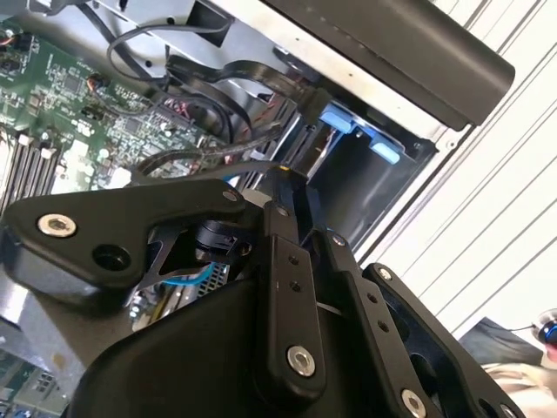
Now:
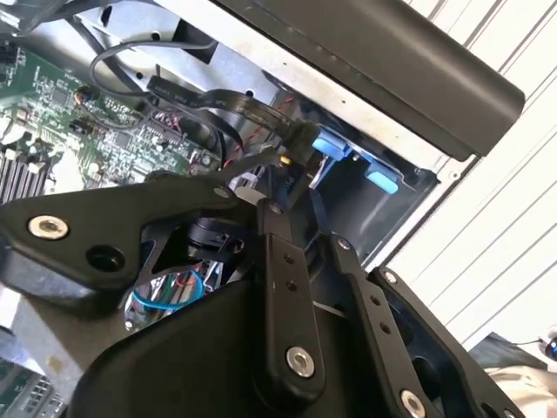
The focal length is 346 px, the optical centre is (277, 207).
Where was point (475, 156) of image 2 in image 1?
[470, 125]
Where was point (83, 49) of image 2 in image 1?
[95, 37]
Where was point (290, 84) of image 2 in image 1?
[301, 58]
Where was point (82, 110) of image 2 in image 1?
[93, 97]
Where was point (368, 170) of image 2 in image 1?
[372, 142]
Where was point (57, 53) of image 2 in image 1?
[70, 41]
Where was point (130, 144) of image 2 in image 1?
[140, 130]
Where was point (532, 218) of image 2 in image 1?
[524, 201]
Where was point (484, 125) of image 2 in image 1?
[478, 97]
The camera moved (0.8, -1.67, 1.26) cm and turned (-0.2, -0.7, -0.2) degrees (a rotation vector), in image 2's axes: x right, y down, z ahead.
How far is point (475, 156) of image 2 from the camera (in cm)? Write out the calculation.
In image 1: (470, 125)
Lens distortion: small
Corrected for the turn = (470, 125) rotated by (0.2, 0.7, 0.2) degrees = (476, 124)
Disparity in y = 124 - 156 = -32 px
Pixels from centre = 124 - 207 = -83 px
Depth = (focal length × move down - pixels from centre × move ahead) / disparity = (346 × (-1.67) - (-83) × 1.26) / (-32) = (-577.82 - (-104.58)) / (-32) = -473.24 / (-32) = 14.8 cm
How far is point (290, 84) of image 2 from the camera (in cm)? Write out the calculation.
In image 1: (301, 58)
Lens distortion: small
Corrected for the turn = (301, 58) rotated by (0.2, 0.7, 0.2) degrees = (306, 57)
Disparity in y = 57 - 84 = -27 px
Pixels from centre = 57 - 207 = -150 px
Depth = (focal length × move down - pixels from centre × move ahead) / disparity = (346 × (-1.67) - (-150) × 1.26) / (-27) = (-577.82 - (-189)) / (-27) = -388.82 / (-27) = 14.4 cm
